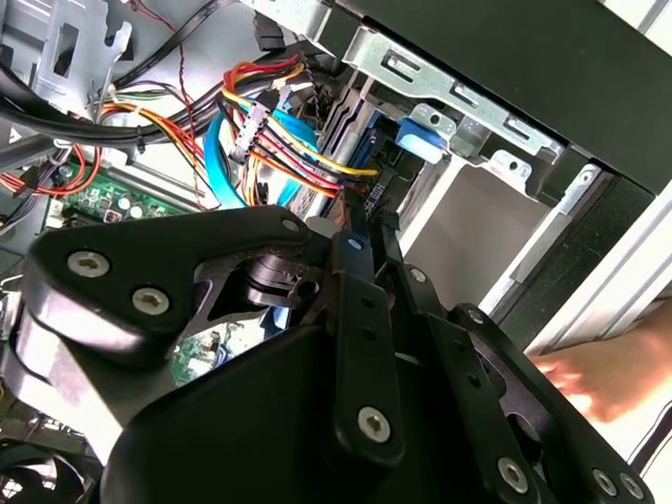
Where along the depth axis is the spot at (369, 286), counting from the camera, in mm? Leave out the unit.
100
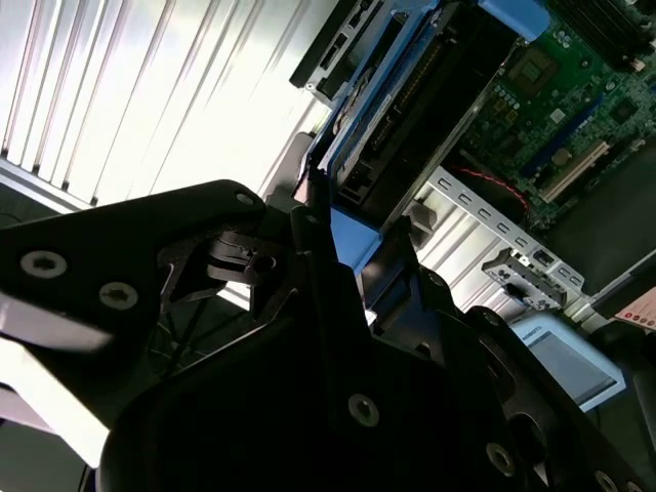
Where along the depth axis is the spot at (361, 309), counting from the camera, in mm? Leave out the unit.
89
